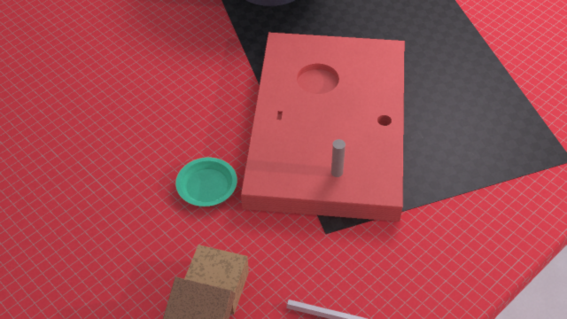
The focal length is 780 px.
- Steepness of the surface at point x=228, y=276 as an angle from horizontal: 0°
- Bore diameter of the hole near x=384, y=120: 14 millimetres
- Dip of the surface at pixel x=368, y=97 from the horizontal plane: 0°
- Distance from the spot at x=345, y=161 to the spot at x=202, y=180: 137 millimetres
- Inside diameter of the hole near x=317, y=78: 44 millimetres
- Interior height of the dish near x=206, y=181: 7 millimetres
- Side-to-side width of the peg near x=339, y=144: 11 millimetres
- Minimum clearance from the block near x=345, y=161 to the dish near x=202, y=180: 8 millimetres
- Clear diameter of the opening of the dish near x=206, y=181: 49 millimetres
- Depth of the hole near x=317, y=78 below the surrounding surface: 9 millimetres
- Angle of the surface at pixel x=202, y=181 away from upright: 90°
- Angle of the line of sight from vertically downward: 39°
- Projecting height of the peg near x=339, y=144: 41 millimetres
